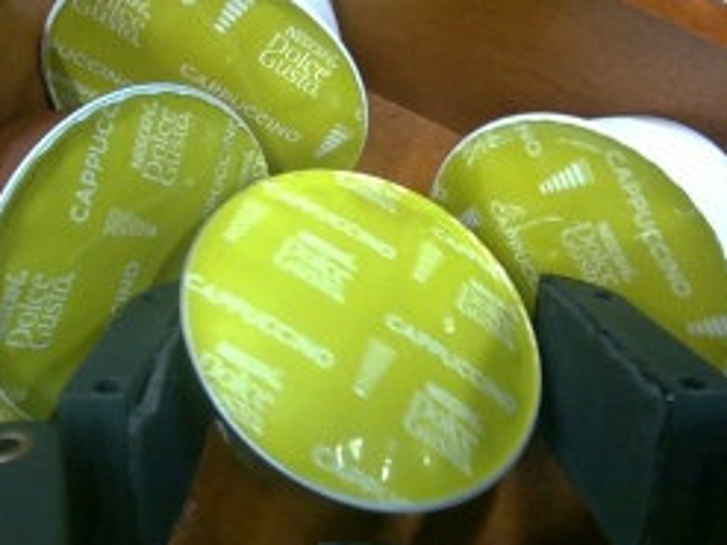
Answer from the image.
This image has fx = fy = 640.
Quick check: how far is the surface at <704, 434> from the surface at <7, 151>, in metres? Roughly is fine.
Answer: 0.09 m
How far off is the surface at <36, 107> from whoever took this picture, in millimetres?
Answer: 101 mm
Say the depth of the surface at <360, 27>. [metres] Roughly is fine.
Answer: 0.12 m
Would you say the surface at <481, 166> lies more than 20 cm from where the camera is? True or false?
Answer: false
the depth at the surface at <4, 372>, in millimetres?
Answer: 77 mm
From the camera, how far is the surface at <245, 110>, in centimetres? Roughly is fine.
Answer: 10 cm
